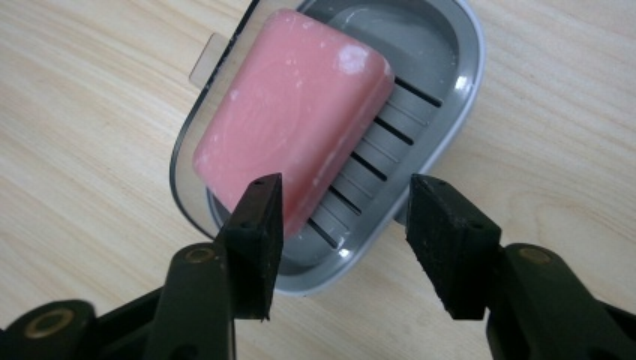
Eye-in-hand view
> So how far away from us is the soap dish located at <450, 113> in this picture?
About 4.6 inches
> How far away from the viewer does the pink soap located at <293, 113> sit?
About 5.4 inches
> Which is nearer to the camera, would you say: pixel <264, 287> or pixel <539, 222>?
Pixel <264, 287>
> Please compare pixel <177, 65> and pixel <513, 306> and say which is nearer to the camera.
Pixel <513, 306>
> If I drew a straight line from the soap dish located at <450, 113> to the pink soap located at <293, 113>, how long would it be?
About 2.4 inches
